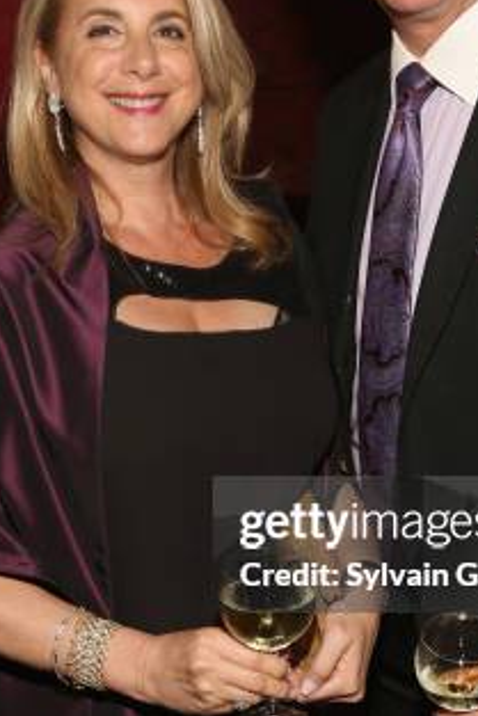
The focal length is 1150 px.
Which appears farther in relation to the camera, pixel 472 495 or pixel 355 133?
pixel 355 133

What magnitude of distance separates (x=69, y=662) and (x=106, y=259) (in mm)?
643

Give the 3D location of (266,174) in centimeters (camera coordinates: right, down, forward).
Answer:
(6, -39, 246)

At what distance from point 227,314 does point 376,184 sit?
351mm

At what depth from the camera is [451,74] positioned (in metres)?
1.89

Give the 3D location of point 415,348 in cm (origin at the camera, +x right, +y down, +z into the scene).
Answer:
(27, -1, 178)

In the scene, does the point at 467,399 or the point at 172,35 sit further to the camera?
the point at 172,35

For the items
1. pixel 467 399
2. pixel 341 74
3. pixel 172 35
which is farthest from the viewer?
pixel 341 74

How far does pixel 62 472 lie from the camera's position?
1811 millimetres

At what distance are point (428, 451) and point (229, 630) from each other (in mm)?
416

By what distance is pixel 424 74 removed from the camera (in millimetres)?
1948

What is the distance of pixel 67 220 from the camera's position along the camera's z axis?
1.94 metres

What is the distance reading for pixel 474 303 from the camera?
1.73m

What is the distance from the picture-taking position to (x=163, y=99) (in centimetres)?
205

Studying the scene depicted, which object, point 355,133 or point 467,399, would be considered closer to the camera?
point 467,399

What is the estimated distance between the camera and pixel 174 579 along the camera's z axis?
1.86 m

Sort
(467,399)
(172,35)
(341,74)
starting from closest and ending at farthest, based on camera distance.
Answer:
(467,399), (172,35), (341,74)

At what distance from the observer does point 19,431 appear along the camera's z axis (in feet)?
5.89

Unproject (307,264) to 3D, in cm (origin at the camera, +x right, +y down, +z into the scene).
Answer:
(13, -18, 218)

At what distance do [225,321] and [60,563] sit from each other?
0.51m

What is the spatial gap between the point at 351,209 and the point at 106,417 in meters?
0.66

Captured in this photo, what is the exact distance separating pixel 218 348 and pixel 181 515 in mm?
282

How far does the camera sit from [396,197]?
6.36 ft
